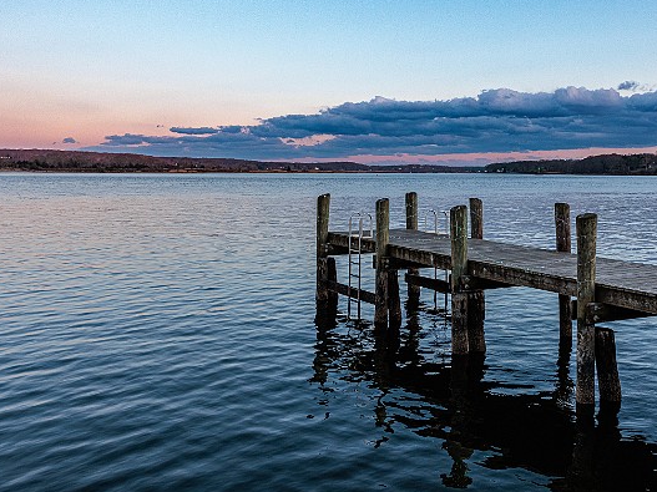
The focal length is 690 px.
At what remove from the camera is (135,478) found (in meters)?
10.2

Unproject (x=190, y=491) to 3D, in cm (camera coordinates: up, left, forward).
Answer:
(-342, 191, 975)

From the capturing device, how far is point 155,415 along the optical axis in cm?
1270

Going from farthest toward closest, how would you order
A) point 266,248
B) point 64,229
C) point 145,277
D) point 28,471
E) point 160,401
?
point 64,229 > point 266,248 > point 145,277 > point 160,401 > point 28,471

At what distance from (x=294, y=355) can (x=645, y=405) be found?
808 centimetres

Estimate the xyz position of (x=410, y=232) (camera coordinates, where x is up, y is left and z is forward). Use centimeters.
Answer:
(46, -278, 2309)

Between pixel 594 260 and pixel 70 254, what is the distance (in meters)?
29.2

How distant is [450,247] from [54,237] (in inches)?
1327

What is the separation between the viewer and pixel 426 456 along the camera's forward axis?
10962 mm

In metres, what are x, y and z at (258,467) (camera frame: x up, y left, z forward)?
(-3.35, 1.04, 10.50)

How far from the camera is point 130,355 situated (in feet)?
54.8

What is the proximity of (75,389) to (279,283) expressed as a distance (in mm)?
13296

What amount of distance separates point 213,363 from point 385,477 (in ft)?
22.5

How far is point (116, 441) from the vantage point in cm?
1151

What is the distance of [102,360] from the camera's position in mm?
16301

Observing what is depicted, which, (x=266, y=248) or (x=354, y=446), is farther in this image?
(x=266, y=248)

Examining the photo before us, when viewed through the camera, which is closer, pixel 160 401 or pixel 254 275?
pixel 160 401

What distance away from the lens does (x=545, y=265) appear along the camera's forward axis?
1448 cm

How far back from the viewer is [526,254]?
16.6 metres

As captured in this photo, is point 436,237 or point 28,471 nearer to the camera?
point 28,471

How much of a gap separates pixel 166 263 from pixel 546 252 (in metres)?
20.0

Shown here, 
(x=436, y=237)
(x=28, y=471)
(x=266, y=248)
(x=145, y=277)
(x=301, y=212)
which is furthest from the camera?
(x=301, y=212)

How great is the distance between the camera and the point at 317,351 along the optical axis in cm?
1738
